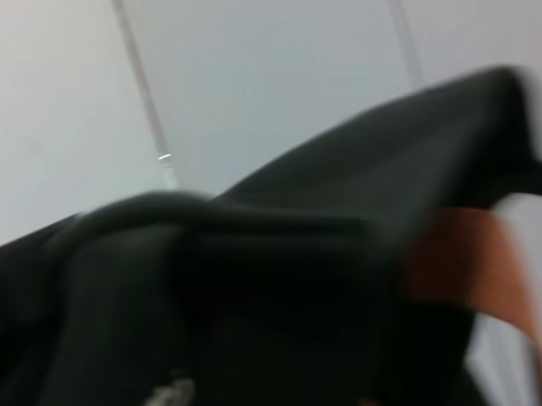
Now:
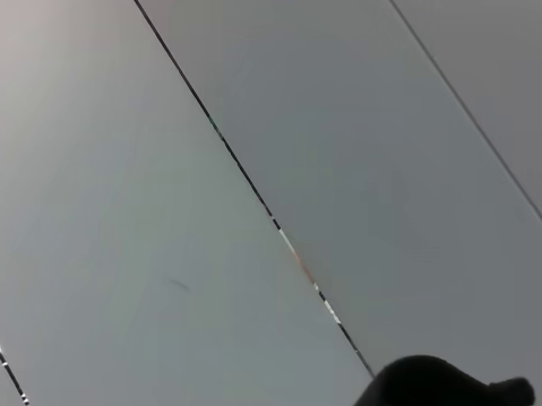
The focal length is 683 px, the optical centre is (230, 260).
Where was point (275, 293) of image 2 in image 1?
[127, 191]
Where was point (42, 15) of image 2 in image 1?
out of view
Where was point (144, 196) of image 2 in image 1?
[10, 43]
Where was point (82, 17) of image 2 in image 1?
out of view
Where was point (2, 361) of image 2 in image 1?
out of view
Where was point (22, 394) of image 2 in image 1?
out of view
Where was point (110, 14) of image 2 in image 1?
out of view
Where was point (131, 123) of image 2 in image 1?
out of view
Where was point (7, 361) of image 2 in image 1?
out of view
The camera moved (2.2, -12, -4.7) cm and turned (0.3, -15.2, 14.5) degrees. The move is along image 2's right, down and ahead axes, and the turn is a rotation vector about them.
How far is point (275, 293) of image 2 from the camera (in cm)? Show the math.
Match in image 1: (127, 191)
Lens distortion: small
Corrected for the turn = (127, 191) rotated by (-0.3, 15.2, -14.5) degrees = (294, 200)
Shift in y = 200 - 293 = -93 px
Pixels from centre = 200 - 260 = -60 px
Depth = (focal length · move down - pixels from centre · move ahead) / shift = (683 · (-12) - (-60) · (-4.7)) / (-93) = (-8196 - 282) / (-93) = -8478 / (-93) = 91.2 cm
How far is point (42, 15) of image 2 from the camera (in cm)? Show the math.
Match in image 1: out of view, so can't triangulate
Depth by eye ≈ 93.4 cm
